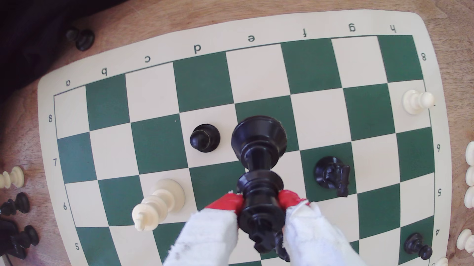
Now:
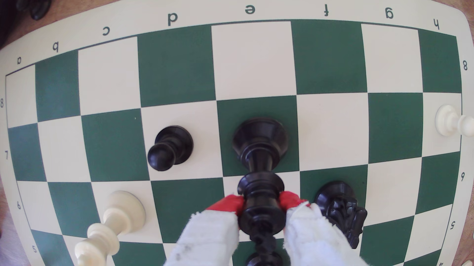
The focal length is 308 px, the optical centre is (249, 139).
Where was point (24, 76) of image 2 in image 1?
[74, 95]
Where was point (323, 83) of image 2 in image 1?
[308, 85]
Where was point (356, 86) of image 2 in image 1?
[333, 84]
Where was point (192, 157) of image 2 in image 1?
[220, 146]
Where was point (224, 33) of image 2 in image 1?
[235, 57]
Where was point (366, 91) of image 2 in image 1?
[341, 87]
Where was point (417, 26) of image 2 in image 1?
[376, 33]
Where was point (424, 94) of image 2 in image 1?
[389, 83]
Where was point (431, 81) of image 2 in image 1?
[394, 73]
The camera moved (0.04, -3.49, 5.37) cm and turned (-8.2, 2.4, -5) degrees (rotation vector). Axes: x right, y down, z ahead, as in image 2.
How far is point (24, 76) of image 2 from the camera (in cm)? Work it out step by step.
Match in image 1: (74, 95)
Lens distortion: too large to triangulate
Estimated depth ≈ 13.3 cm
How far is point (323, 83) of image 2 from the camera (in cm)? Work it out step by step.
Match in image 1: (308, 85)
Lens distortion: small
Without the rotation = (308, 85) rotated by (8.2, -2.4, 5) degrees = (303, 44)
Shift in y = 44 − 83 = -39 px
Pixels from centre = 44 − 139 = -95 px
Depth = (focal length × move down − pixels from centre × move ahead) ÷ shift = (308 × (-3.49) − (-95) × 5.37) ÷ (-39) = (-1074.92 − (-510.15)) ÷ (-39) = -564.77 ÷ (-39) = 14.5 cm
